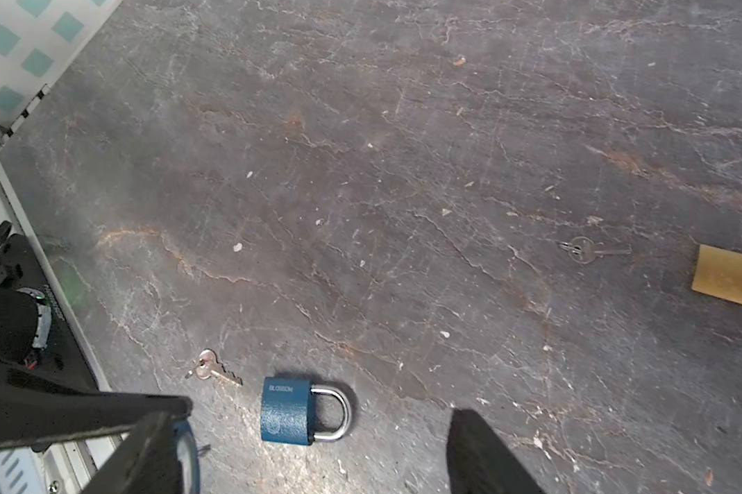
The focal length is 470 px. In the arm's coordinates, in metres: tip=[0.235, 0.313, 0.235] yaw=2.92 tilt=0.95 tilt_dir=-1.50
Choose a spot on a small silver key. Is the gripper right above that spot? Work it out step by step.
Small silver key: at (209, 366)
Going straight down, the gripper lands at: (447, 418)
Gap right in the image ≈ -0.173 m
Gap up in the image ≈ 0.033 m
Image right, in the arm's axes = (cos(yaw), sin(yaw)) = (cos(2.92), sin(2.92)) = (-0.976, 0.220)
Image up, in the arm's axes = (-sin(yaw), cos(yaw)) = (-0.220, -0.976)
Move = gap right · image right + gap up · image up = -0.173 · (-0.976, 0.220) + 0.033 · (-0.220, -0.976) = (0.162, -0.070) m
Goal = tip + move = (0.235, 0.313) + (0.162, -0.070) = (0.397, 0.243) m
Distance to move = √(0.162² + (-0.070)²) = 0.176 m
Lined up (within 0.02 m)? 0.176 ≥ 0.02, so no
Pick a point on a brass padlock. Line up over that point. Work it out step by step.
Brass padlock: at (727, 271)
Going straight down, the gripper lands at: (447, 418)
Gap right in the image ≈ 0.154 m
Gap up in the image ≈ 0.064 m
Image right, in the arm's axes = (cos(yaw), sin(yaw)) = (cos(2.92), sin(2.92)) = (-0.976, 0.220)
Image up, in the arm's axes = (-sin(yaw), cos(yaw)) = (-0.220, -0.976)
Move = gap right · image right + gap up · image up = 0.154 · (-0.976, 0.220) + 0.064 · (-0.220, -0.976) = (-0.164, -0.029) m
Goal = tip + move = (0.235, 0.313) + (-0.164, -0.029) = (0.071, 0.284) m
Distance to move = √((-0.164)² + (-0.029)²) = 0.167 m
Already lined up (within 0.02 m)? 0.167 ≥ 0.02, so no
